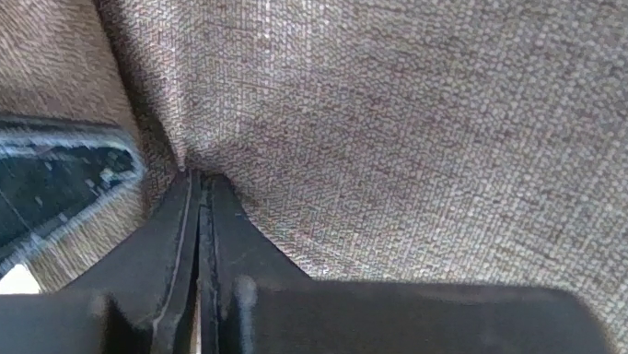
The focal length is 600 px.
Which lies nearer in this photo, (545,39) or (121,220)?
(545,39)

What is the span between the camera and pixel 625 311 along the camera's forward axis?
0.112 metres

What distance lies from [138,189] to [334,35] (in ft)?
0.192

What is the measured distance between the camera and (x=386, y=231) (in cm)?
12.6

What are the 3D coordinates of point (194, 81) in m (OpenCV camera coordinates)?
(-0.024, -0.019, 0.118)

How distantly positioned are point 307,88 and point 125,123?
3.8cm

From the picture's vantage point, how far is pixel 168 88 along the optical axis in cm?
12.1

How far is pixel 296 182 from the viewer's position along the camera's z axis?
12.8 centimetres

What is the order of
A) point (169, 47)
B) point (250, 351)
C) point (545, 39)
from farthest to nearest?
point (169, 47) > point (545, 39) > point (250, 351)

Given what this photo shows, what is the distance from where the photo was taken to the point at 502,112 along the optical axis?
0.333ft

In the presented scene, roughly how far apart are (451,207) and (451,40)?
0.033m

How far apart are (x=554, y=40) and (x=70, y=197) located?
88 millimetres

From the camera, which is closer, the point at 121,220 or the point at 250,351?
the point at 250,351

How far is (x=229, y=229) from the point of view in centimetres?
10.4

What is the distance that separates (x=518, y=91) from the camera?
3.86 inches

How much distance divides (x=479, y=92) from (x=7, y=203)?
8.5cm

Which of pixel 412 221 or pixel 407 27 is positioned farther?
pixel 412 221

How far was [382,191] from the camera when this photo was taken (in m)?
0.121

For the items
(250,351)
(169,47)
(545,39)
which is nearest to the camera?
(250,351)

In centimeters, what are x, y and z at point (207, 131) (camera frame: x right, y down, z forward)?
(-2.3, -1.0, 12.5)

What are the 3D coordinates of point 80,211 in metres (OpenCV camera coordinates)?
(-0.047, 0.007, 0.115)

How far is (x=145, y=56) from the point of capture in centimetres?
11.8

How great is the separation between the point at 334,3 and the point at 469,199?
43mm
